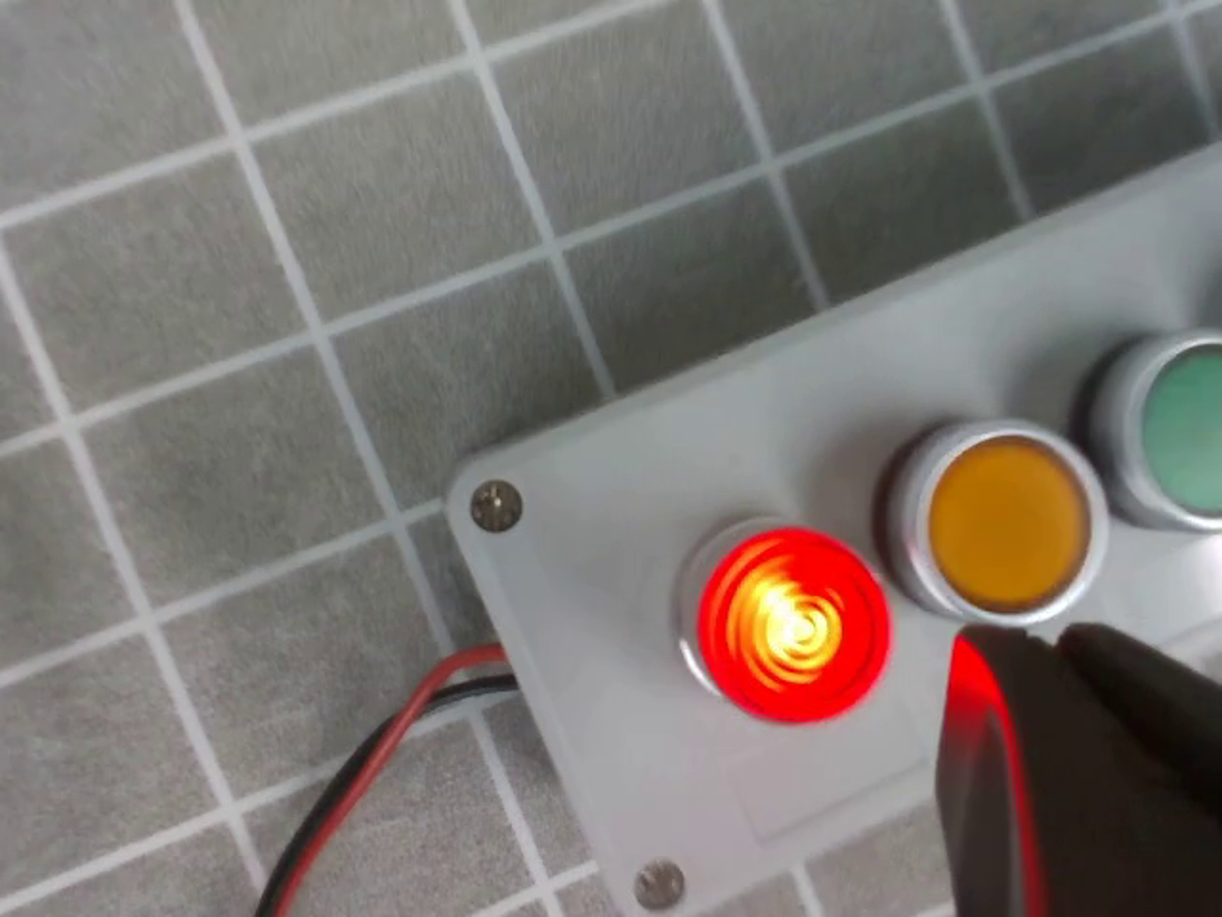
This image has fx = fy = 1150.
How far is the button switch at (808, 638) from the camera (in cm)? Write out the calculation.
True size ≈ 2.6 cm
Opposite edges: (712, 569), (874, 687)
Size in pixels = sqrt((874 - 712)^2 + (687 - 569)^2) = 200 px
Depth = focal length * true size / size in pixels = 1150 * 2.6 / 200 = 14.9 cm
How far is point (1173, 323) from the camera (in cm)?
17.3
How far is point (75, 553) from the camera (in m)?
0.21
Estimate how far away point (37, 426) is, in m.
0.21
